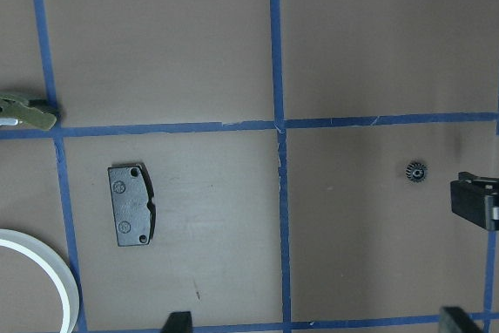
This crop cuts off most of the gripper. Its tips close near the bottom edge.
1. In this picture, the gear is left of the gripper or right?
Right.
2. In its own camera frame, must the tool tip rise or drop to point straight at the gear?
Up.
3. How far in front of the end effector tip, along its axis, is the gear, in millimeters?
~294 mm.
